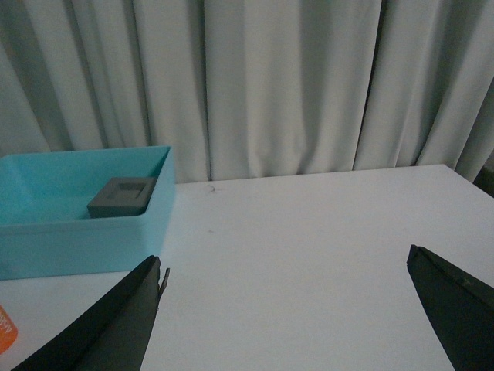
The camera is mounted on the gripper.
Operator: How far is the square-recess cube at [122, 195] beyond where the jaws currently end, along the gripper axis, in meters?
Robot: That'd be 0.344 meters.
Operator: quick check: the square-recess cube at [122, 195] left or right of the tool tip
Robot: Left for the square-recess cube at [122, 195].
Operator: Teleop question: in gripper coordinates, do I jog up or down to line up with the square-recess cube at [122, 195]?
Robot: It's down.
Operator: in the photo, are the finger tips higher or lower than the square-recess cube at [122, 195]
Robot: In the photo, the finger tips appear lower than the square-recess cube at [122, 195].
